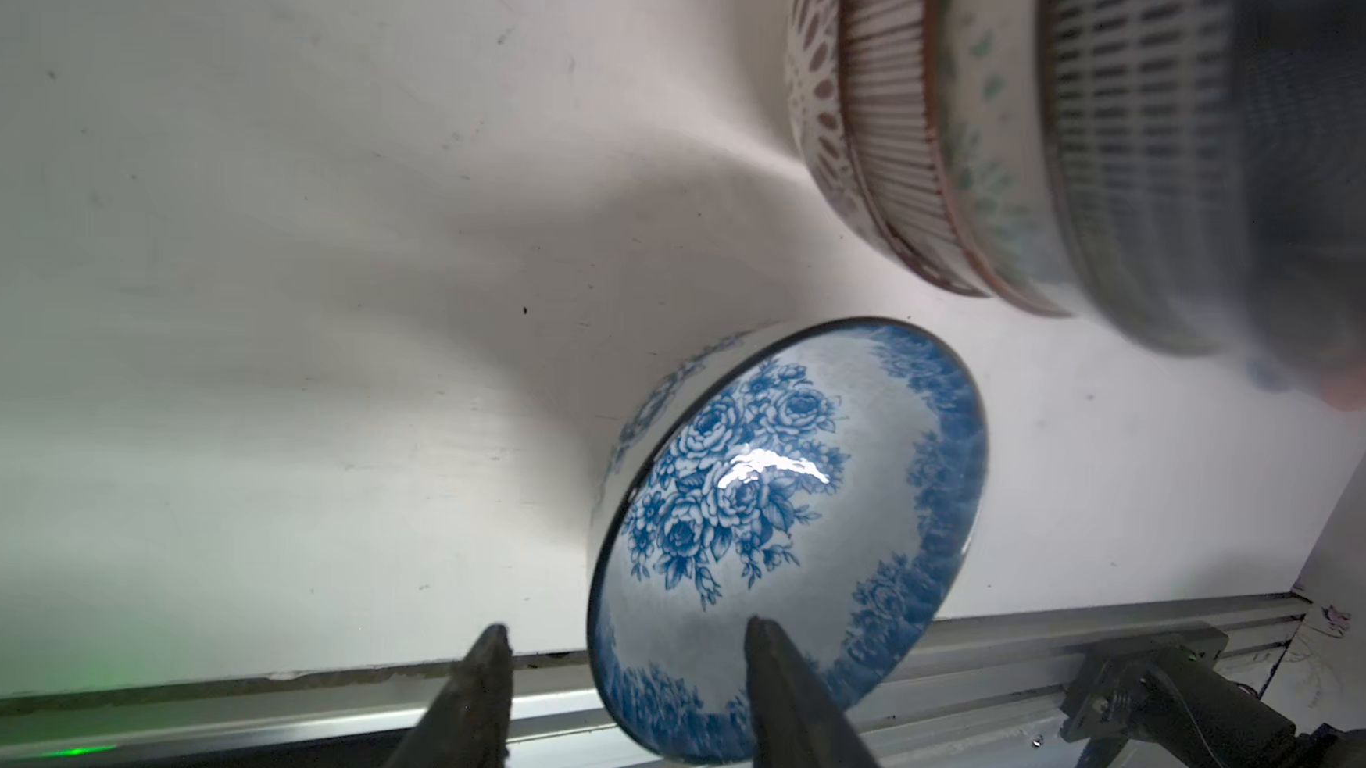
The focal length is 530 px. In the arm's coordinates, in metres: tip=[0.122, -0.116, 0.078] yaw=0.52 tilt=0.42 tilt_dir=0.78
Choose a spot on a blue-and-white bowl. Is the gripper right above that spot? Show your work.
Blue-and-white bowl: pixel (794, 484)
Where the gripper would land: (607, 585)
Offset right in the image ≈ 0.083 m
Offset up in the image ≈ -0.024 m (as if seen from straight overhead; perspective puts the point's pixel above the landing spot)
Image right, in the arm's axes = (cos(yaw), sin(yaw)) = (cos(0.52), sin(0.52)) = (0.868, 0.497)
Image up, in the arm's axes = (-sin(yaw), cos(yaw)) = (-0.497, 0.868)
Move = offset right × image right + offset up × image up = 0.083 × (0.868, 0.497) + (-0.024) × (-0.497, 0.868) = (0.084, 0.020) m
New position = tip + move = (0.122, -0.116) + (0.084, 0.020) = (0.206, -0.096) m
Length of the move = √(0.084² + 0.020²) = 0.086 m
Lined up (within 0.02 m)? 0.086 ≥ 0.02, so no
